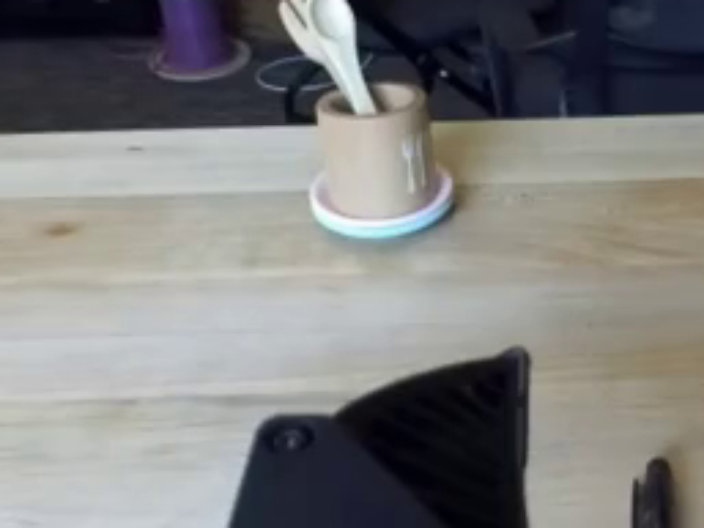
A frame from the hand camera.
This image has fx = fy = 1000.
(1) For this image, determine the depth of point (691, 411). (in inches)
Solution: It's roughly 15.1 in from the lens.
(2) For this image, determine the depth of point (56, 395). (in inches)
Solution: It's roughly 17.5 in from the lens.
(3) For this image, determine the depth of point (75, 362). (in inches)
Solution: It's roughly 18.1 in from the lens.
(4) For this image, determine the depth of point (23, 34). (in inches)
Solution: It's roughly 119.4 in from the lens.
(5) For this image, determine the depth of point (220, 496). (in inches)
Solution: It's roughly 15.2 in from the lens.
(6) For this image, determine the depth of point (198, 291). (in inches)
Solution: It's roughly 19.2 in from the lens.
